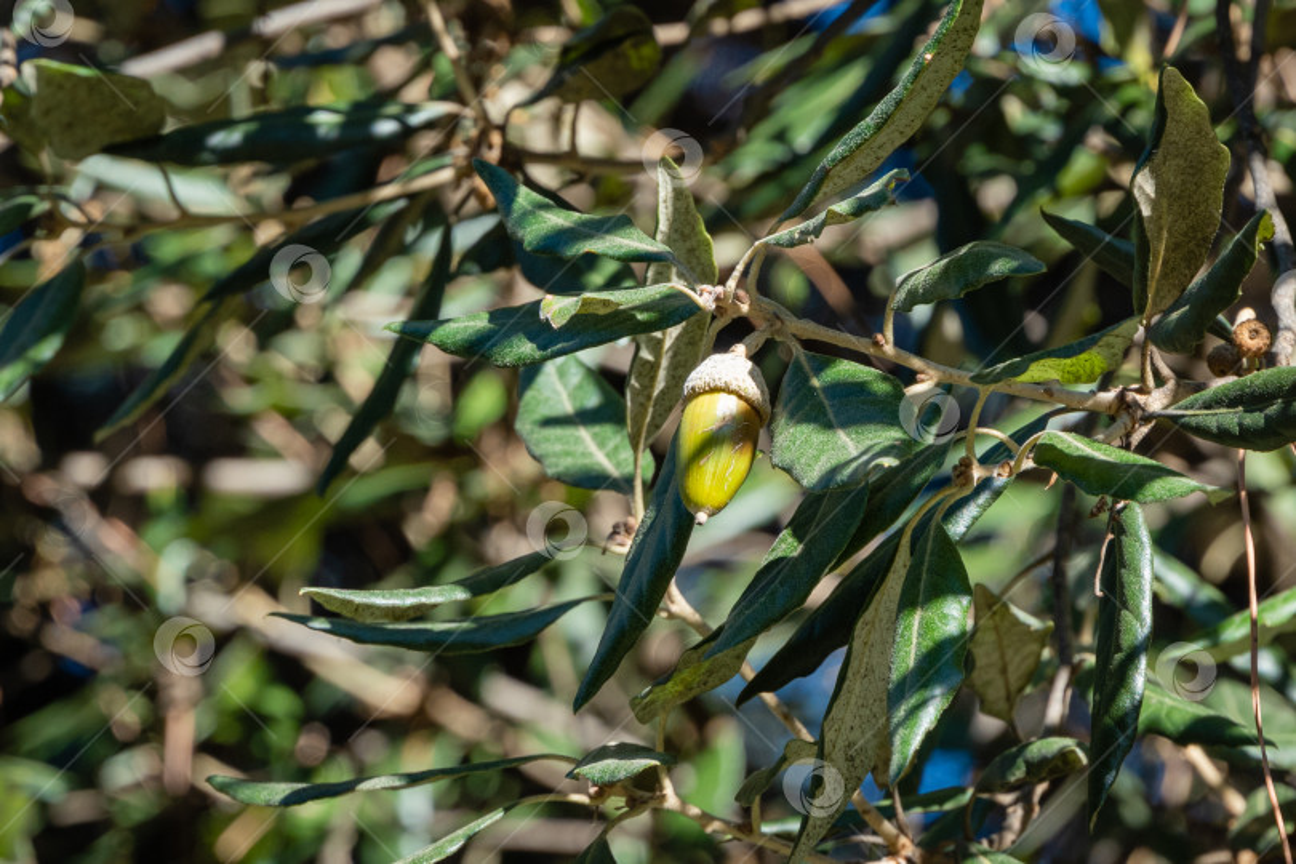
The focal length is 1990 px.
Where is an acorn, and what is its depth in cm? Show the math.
Pixel: (719, 431)
Endpoints: (700, 524), (740, 346)
Size in the image = sqrt((740 - 700)^2 + (524 - 346)^2) = 182 px
True size ≈ 2.6 cm
Depth = focal length * true size / size in the image = 1990 * 2.6 / 182 = 28.4 cm
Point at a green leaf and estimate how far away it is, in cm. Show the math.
Pixel: (357, 783)
Endpoints: (216, 789), (568, 760)
Size in the image = sqrt((568 - 216)^2 + (789 - 760)^2) = 353 px
True size ≈ 6.1 cm
Depth = focal length * true size / size in the image = 1990 * 6.1 / 353 = 34.4 cm
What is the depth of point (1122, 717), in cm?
28.8
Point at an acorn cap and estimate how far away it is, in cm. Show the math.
Pixel: (730, 381)
Endpoints: (693, 370), (768, 394)
Size in the image = sqrt((768 - 693)^2 + (394 - 370)^2) = 79 px
True size ≈ 1.1 cm
Depth = focal length * true size / size in the image = 1990 * 1.1 / 79 = 27.7 cm
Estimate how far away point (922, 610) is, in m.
0.293
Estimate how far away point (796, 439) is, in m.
0.290
